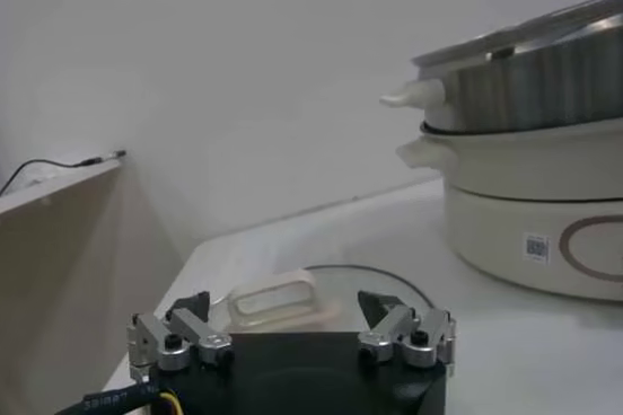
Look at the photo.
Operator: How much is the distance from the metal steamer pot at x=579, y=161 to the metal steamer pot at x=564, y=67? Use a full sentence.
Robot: The Euclidean distance from the metal steamer pot at x=579, y=161 to the metal steamer pot at x=564, y=67 measures 65 mm.
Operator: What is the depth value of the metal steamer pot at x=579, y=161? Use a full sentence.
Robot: Measured from the camera, the metal steamer pot at x=579, y=161 is 253 mm away.
